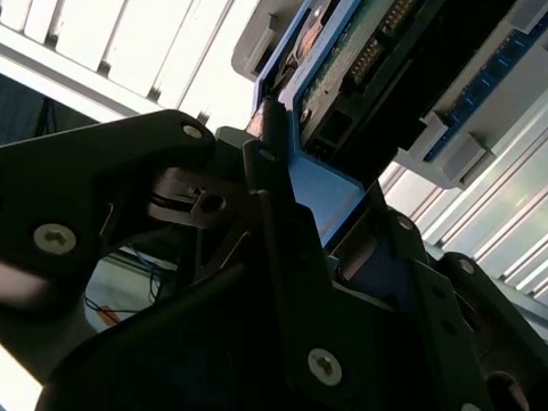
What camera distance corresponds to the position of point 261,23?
29.6 cm

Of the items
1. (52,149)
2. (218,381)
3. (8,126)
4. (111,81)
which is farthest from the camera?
(8,126)

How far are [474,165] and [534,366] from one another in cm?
26.1

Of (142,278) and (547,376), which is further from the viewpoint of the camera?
(142,278)

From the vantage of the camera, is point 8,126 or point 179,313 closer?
point 179,313

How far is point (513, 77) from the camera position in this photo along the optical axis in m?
0.313

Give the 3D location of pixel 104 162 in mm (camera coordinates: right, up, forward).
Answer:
(-33, 8, 88)

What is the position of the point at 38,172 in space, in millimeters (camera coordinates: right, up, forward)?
(-41, 6, 78)

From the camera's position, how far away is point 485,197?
378 millimetres

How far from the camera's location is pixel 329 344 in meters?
0.072

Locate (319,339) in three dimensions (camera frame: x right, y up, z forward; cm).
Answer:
(0.7, -2.1, 7.2)

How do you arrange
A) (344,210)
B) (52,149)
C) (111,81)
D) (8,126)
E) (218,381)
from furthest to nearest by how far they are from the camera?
(8,126)
(111,81)
(344,210)
(52,149)
(218,381)

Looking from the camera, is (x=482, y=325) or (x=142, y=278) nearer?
(x=482, y=325)

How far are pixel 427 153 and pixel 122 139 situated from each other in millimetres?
270

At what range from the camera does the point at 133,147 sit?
3.74 inches

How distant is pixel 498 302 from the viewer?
110 mm

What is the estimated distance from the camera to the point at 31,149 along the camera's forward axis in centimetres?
8.2

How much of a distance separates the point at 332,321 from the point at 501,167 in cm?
34.0

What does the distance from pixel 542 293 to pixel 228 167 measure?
1.428ft

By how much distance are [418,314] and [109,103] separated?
0.312m

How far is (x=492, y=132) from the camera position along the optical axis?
337 mm

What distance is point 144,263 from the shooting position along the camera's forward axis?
4.316ft

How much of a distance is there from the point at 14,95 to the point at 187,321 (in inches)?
53.48
